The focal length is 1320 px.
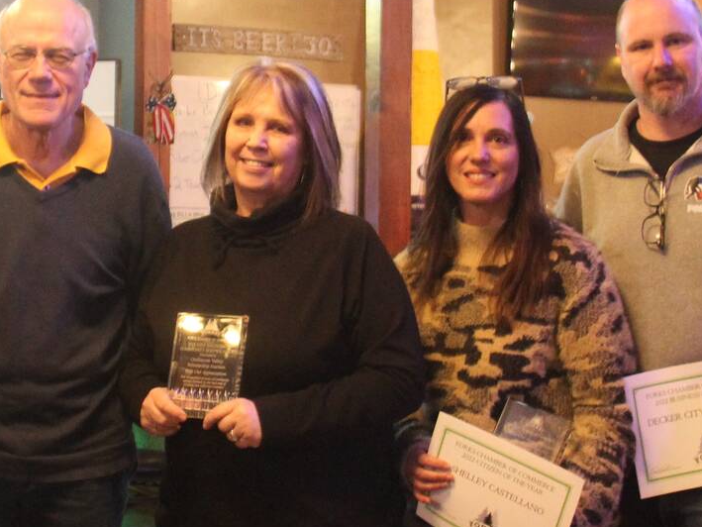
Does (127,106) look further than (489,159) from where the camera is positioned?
Yes

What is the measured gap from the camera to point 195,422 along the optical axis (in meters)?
2.08

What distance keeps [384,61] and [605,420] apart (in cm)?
268

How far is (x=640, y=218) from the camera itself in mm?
2485

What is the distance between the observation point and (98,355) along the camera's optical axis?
85.8 inches

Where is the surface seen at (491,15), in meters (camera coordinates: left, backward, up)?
(-0.71, -7.16, 1.29)

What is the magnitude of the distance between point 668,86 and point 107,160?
3.32 feet

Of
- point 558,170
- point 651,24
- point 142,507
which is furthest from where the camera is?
point 558,170

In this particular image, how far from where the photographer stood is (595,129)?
7.62 m

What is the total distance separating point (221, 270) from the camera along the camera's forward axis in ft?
7.01

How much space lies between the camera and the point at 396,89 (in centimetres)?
476

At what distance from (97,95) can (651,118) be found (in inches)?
153

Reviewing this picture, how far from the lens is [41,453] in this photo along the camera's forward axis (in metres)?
2.14

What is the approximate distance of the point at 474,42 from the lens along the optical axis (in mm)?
7113

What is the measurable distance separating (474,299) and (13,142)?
2.70ft

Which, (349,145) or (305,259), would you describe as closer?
(305,259)

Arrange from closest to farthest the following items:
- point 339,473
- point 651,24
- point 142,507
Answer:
point 339,473 → point 651,24 → point 142,507

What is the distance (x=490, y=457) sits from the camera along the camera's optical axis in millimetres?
2166

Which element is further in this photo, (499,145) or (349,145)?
(349,145)

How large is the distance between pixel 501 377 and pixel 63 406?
2.34ft

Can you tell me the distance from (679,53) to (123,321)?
1.09m

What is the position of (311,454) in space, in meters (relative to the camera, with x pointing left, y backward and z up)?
(0.06, -2.06, -0.29)

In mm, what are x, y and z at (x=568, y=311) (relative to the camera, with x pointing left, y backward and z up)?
(-343, -2242, -78)
